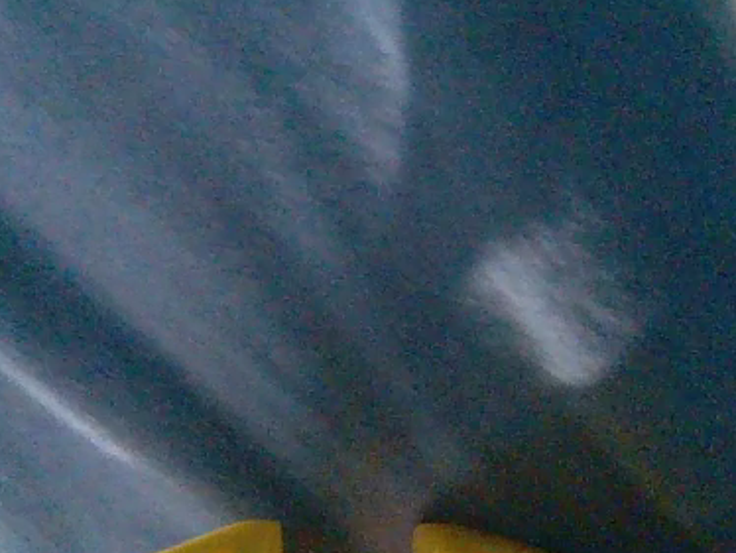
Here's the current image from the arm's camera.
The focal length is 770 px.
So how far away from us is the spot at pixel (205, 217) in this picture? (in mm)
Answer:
86 mm
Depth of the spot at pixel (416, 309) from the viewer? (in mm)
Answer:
78 mm
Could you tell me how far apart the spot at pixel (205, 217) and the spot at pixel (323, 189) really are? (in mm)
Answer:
17 mm
